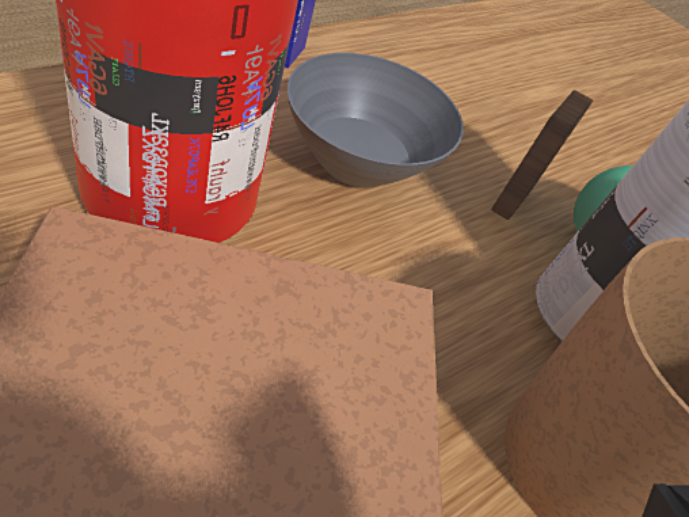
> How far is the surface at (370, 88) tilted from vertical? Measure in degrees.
33
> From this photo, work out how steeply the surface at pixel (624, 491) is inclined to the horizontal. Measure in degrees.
85
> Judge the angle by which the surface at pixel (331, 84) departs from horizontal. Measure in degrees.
58
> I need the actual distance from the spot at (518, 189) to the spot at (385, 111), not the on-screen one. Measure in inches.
3.0
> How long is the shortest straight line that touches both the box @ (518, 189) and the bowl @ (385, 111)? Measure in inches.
1.1
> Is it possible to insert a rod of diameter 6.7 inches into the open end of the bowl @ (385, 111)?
no
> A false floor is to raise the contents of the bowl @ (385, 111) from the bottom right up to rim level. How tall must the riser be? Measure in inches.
1.0
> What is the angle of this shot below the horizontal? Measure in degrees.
46
